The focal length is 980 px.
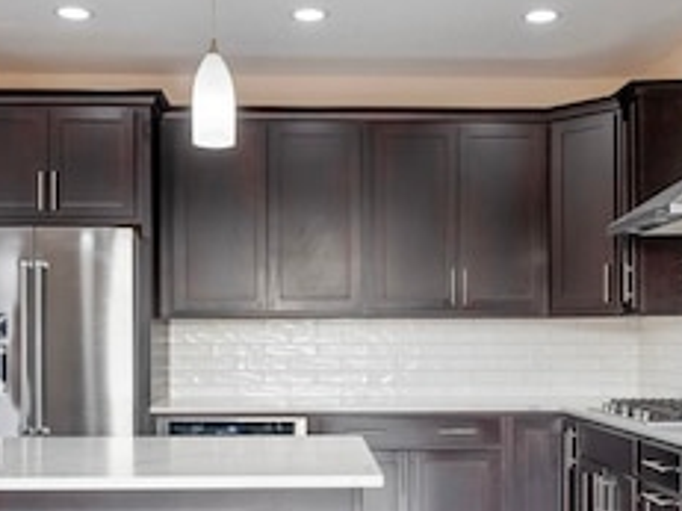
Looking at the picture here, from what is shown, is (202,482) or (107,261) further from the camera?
(107,261)

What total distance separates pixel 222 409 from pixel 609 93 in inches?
108

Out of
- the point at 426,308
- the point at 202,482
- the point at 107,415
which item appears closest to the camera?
the point at 202,482

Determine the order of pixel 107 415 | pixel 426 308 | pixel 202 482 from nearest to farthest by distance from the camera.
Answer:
1. pixel 202 482
2. pixel 107 415
3. pixel 426 308

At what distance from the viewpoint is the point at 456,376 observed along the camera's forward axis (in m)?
5.39

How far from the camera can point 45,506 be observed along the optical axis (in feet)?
8.54

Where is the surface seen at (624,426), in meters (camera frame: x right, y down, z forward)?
(1.14, 0.70, 3.89)

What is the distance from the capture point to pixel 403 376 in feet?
17.7

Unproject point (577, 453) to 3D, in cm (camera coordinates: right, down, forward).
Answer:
(113, 95, 459)

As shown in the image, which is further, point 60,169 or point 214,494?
point 60,169

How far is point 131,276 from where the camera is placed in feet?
14.6

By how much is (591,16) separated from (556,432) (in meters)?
1.99

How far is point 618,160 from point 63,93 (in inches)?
109

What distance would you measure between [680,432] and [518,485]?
1448mm

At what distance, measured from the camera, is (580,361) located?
5.43 meters

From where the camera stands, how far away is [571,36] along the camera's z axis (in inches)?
193

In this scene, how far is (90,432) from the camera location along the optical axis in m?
4.32

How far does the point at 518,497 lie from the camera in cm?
476

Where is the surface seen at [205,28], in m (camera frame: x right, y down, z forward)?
(-0.64, -1.06, 4.71)

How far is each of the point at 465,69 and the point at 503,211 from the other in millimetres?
831

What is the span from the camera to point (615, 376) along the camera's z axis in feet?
17.8

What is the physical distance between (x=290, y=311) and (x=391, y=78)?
145 cm

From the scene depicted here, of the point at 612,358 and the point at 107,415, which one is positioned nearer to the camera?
the point at 107,415
